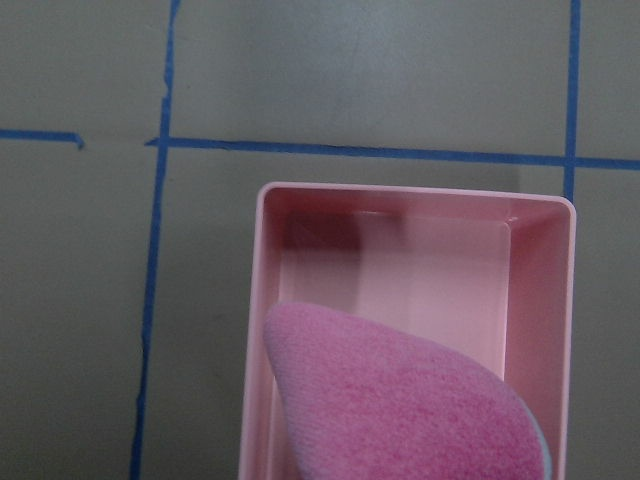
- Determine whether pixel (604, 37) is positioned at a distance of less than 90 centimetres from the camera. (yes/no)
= Yes.
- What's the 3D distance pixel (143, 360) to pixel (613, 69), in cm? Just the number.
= 55.2
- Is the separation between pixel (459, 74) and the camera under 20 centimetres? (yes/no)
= No.
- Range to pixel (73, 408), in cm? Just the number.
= 45.8
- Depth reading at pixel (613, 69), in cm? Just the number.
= 46.2
